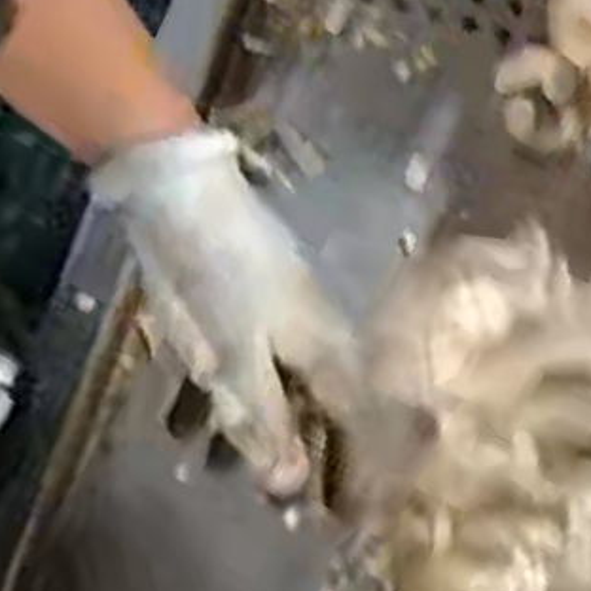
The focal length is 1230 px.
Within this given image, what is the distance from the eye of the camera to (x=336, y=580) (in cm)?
57.4

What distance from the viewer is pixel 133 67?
459 millimetres

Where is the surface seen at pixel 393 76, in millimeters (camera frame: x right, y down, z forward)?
(54, -121, 676)

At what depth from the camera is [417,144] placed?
0.659 meters

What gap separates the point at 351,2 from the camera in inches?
27.23

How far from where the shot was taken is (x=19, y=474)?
1.767 ft

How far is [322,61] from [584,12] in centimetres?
16.1

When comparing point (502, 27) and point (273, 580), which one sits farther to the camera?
point (502, 27)

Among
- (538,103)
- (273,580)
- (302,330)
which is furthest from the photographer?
(538,103)

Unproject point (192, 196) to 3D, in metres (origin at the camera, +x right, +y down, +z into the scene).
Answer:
(-0.037, -0.036, 0.445)

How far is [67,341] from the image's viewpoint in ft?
1.795

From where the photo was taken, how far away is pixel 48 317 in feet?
1.783

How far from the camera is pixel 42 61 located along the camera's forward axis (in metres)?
0.464

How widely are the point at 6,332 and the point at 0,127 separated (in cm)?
8.9

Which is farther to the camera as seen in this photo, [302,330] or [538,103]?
[538,103]

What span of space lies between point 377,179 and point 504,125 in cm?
7.7

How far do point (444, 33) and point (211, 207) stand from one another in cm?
28.7

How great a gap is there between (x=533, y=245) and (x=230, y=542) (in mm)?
218

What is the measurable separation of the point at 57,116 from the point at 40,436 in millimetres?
145

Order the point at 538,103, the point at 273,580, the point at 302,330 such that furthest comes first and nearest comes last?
the point at 538,103 → the point at 273,580 → the point at 302,330

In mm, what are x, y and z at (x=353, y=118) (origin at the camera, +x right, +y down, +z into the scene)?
(32, -96, 666)

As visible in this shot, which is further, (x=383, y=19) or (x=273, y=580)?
(x=383, y=19)

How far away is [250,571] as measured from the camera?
58.1 centimetres
